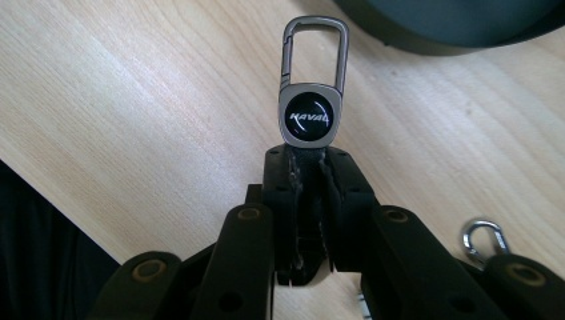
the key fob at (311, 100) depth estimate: 3.2 inches
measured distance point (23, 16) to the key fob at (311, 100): 6.7 inches
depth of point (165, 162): 6.6 inches
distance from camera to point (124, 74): 6.2 inches
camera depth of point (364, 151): 6.5 inches
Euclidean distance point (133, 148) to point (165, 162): 0.8 inches
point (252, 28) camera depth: 6.0 inches
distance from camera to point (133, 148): 6.5 inches
